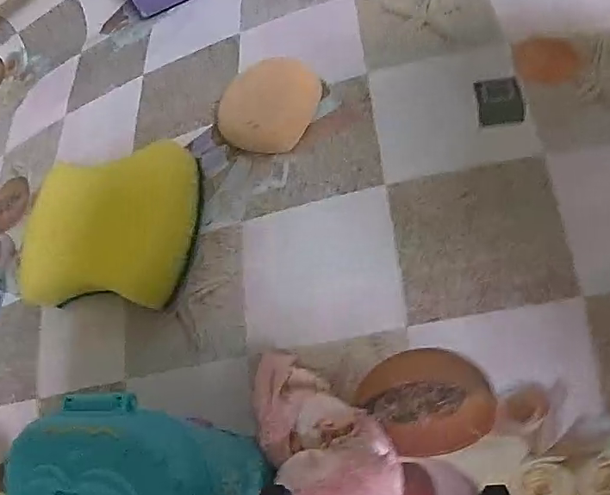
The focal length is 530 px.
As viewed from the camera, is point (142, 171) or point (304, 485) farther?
point (142, 171)

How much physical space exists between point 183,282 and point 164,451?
0.125m

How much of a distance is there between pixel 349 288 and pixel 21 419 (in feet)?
0.652

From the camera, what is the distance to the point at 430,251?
0.199m

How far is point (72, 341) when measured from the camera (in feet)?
0.837

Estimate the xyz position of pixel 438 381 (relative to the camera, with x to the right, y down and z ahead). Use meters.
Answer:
(0.048, 0.048, 0.181)

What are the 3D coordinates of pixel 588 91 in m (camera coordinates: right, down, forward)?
(0.117, -0.073, 0.199)

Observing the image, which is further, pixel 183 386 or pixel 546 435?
pixel 183 386

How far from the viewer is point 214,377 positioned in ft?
0.708

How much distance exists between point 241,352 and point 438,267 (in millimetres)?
87

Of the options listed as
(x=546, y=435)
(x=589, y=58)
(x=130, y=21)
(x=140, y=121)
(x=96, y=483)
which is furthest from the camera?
(x=130, y=21)

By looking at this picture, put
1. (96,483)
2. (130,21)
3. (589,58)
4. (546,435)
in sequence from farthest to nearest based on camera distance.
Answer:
(130,21)
(589,58)
(546,435)
(96,483)

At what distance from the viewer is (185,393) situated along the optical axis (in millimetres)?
219

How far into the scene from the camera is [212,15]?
11.96 inches

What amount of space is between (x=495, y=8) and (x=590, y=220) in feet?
0.398

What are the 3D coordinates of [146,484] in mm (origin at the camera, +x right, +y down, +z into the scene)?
(-40, 56, 116)

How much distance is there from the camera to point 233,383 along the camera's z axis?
8.34 inches

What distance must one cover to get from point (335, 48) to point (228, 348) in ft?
0.506

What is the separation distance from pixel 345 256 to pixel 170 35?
0.202m

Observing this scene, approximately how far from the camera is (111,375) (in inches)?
9.36

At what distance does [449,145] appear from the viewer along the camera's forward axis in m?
0.213

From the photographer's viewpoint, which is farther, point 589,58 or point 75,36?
point 75,36

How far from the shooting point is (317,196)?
0.745 ft
